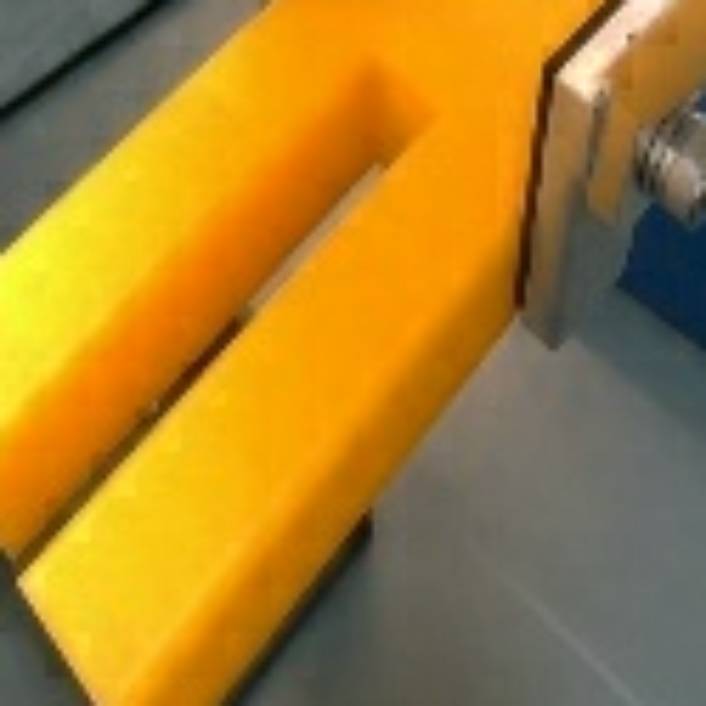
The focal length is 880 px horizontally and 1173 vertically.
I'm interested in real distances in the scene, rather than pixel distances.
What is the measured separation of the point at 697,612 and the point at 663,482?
0.140 feet

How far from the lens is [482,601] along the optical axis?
32.6cm

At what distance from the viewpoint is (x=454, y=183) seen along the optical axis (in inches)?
5.20

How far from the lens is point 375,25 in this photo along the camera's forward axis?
0.482 feet

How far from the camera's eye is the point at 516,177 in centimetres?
13.2

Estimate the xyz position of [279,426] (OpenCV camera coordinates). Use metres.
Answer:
(-0.010, 0.007, 0.118)

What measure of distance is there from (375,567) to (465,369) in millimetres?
212

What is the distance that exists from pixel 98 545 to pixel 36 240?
0.040 metres

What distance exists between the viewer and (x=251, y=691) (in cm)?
31.6

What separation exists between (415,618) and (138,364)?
0.212 m

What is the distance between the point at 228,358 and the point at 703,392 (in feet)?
0.959

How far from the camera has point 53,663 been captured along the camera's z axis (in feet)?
1.073

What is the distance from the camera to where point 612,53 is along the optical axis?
0.107 meters

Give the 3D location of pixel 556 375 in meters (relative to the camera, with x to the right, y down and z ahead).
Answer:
(0.087, 0.007, 0.375)

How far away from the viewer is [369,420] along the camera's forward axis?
0.119m

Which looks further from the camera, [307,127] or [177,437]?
[307,127]

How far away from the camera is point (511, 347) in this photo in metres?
0.384

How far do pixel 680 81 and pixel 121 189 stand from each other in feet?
0.268

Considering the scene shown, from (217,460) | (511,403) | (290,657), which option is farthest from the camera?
(511,403)

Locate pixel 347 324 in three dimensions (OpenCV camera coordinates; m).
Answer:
(-0.001, -0.003, 0.124)

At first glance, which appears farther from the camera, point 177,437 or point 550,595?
point 550,595

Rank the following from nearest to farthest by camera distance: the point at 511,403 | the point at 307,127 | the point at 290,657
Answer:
the point at 307,127 → the point at 290,657 → the point at 511,403

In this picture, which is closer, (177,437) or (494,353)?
(177,437)
